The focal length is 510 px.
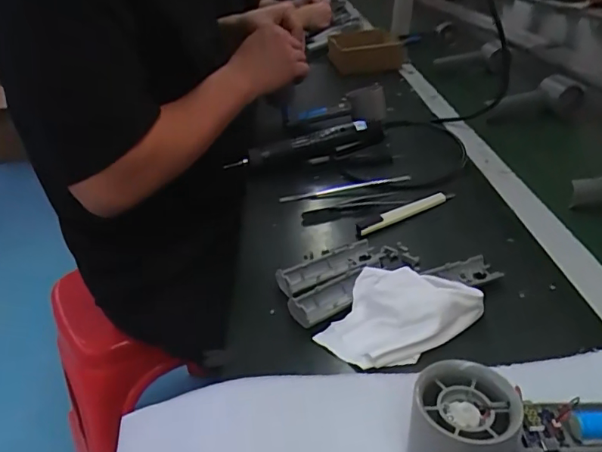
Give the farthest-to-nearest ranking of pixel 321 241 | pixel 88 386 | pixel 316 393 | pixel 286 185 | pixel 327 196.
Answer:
pixel 88 386, pixel 286 185, pixel 327 196, pixel 321 241, pixel 316 393

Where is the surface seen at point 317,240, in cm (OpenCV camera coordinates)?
(1.8, 1.6, 56.2)

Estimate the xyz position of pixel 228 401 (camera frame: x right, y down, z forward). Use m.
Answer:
(-0.053, 0.127, 0.372)

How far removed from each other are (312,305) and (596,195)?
35.7 cm

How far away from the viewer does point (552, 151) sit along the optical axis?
87.8 cm

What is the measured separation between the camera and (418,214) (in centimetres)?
58.9

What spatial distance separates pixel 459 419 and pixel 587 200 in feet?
1.322

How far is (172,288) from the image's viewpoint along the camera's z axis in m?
0.806

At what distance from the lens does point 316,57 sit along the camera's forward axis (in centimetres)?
127.5

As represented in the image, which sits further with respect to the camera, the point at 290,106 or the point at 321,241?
the point at 290,106

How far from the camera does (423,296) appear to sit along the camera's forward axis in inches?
16.35

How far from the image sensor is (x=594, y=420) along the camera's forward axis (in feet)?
0.965

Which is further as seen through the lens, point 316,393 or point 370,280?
point 370,280

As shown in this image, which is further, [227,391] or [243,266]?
[243,266]

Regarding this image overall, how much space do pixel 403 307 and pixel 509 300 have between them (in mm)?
102

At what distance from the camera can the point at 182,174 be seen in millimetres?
685

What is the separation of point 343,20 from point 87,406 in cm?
110.7

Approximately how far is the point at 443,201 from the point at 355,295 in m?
0.219

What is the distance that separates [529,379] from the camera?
0.371m

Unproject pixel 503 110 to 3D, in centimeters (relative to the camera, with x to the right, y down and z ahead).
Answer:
(32.9, -18.7, 83.7)

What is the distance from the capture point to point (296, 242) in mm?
763

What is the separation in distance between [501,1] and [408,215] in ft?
7.821

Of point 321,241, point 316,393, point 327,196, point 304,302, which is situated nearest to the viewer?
point 316,393
